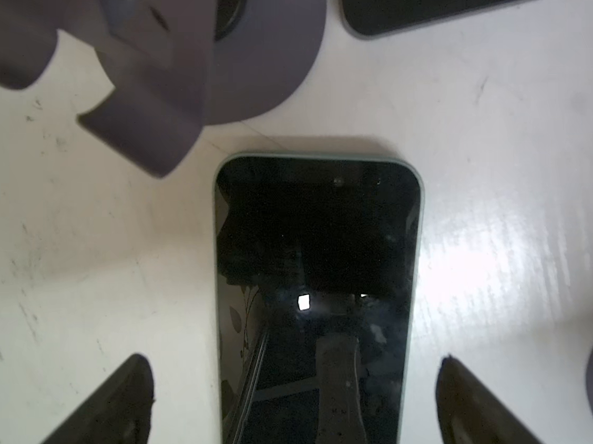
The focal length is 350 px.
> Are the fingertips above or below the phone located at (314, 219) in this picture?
below
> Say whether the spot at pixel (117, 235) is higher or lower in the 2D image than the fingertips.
higher
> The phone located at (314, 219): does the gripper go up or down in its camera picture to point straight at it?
up
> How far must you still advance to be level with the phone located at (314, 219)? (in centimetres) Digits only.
4
